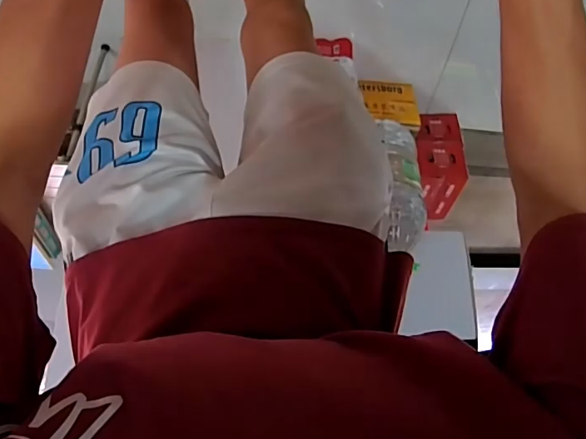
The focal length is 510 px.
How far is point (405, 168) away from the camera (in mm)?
1477

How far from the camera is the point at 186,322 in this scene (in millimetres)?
462

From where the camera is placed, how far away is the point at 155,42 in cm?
64.2

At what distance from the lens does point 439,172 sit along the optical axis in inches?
65.67

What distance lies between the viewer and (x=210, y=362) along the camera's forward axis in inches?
12.22

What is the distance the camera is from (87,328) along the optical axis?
498 mm

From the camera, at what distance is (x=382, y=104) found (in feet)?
5.31

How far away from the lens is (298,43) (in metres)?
0.71

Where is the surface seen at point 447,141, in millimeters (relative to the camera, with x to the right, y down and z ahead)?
(554, -268, 1749)

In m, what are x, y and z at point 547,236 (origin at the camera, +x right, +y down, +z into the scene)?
(0.190, 0.015, 0.347)

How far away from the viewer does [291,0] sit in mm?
785

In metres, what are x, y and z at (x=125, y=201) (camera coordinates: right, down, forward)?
(-0.185, -0.019, 0.547)
